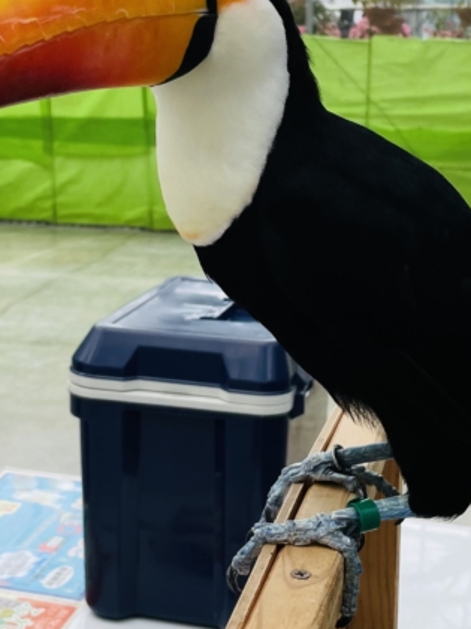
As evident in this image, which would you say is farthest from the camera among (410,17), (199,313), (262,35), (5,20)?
(410,17)

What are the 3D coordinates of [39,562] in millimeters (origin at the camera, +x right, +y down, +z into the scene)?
(-441, 550, 2523)

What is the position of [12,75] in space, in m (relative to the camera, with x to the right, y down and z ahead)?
(-0.17, -0.18, 0.81)

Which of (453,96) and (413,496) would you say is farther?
(453,96)

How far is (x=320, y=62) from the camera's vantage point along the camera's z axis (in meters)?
7.19

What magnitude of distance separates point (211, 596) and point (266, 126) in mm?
1381

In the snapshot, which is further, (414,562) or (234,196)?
(414,562)

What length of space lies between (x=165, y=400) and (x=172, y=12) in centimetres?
125

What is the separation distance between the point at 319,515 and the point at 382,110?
649 cm

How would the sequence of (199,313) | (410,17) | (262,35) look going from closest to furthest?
(262,35) → (199,313) → (410,17)

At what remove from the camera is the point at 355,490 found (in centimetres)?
113

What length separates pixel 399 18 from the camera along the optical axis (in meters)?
7.73

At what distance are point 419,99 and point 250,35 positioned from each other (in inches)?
253

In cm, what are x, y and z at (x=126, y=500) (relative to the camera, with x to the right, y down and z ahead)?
(-22, 36, 221)

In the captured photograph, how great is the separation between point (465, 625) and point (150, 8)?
1.51 metres

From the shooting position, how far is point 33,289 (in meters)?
5.92

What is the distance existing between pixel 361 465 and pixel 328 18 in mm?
7433

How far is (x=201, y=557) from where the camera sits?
2.21 metres

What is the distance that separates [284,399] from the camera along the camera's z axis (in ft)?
6.76

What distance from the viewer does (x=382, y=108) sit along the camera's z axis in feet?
23.8

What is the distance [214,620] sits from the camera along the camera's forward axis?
225 cm

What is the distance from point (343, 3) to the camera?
1086 cm

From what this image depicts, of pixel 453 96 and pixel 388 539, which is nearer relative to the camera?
pixel 388 539
